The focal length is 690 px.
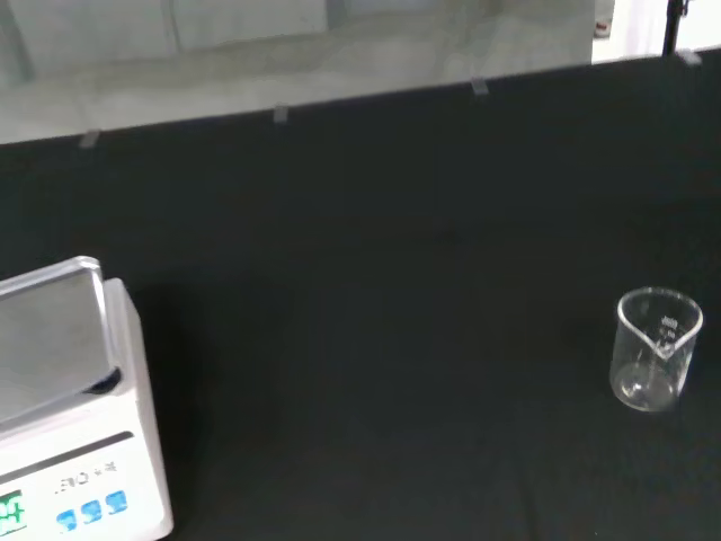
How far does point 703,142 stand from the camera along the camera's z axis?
75.7 centimetres

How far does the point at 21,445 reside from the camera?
0.47 metres

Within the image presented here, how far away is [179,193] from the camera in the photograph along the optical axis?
807mm

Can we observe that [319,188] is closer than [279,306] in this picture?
No

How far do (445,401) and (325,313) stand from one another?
0.485 feet

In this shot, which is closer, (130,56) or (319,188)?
(319,188)

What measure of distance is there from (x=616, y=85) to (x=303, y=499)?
2.192ft

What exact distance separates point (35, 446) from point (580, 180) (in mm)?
563

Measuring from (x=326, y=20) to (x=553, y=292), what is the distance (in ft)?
2.60

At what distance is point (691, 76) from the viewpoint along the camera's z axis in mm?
874

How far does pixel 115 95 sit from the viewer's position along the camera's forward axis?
120.1 cm

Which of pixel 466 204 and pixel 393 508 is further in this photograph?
pixel 466 204

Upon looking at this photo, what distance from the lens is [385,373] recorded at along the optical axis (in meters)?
0.56

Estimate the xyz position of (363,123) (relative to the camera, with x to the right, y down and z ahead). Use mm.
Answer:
(-1, -191, 884)

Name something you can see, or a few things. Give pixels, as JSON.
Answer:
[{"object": "beaker", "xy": [653, 351]}]

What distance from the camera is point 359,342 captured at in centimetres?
58.8

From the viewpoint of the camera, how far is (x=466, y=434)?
0.50m

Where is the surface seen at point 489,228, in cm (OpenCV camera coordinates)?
(12.6, -4.3, 68.7)
